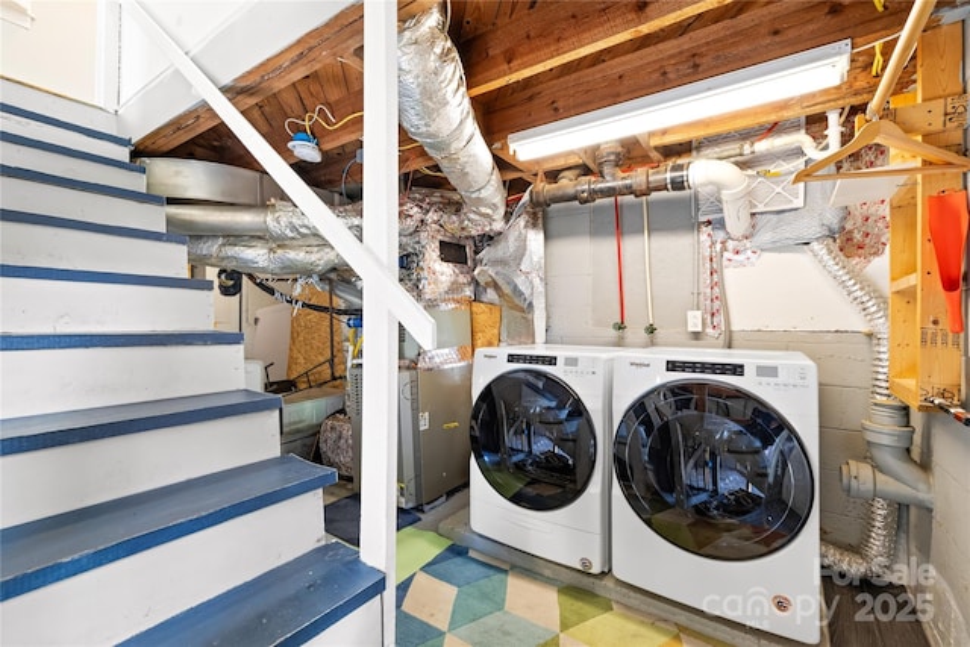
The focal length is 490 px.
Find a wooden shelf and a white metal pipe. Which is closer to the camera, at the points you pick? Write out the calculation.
Wooden shelf: pixel (917, 256), depth ≈ 159.3 cm
White metal pipe: pixel (647, 259), depth ≈ 263.2 cm
Comparison: 159.3 < 263.2
Answer: wooden shelf
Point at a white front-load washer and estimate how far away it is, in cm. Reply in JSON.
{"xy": [541, 450], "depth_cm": 209.3}
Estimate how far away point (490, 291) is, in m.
3.17
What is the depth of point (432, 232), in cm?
278.7
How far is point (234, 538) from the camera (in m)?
1.13
